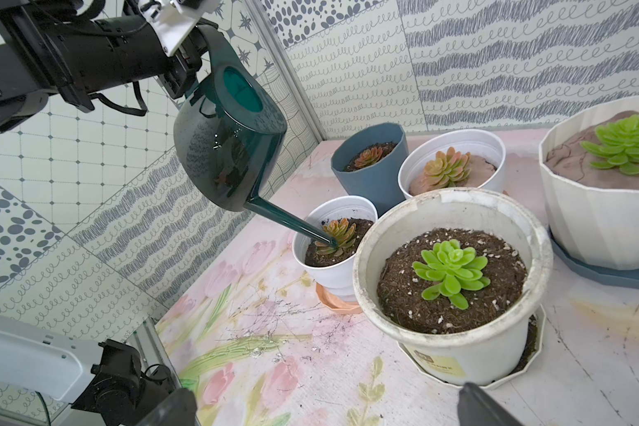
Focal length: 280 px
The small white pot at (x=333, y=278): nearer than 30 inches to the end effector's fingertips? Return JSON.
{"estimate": true}
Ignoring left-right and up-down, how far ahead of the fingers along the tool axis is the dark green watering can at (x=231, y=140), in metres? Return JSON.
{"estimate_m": 0.289}
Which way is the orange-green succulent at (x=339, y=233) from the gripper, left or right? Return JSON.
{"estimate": "right"}
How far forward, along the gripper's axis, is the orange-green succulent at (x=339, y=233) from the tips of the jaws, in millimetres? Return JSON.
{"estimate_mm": 294}
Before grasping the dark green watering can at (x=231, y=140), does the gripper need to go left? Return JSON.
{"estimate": true}
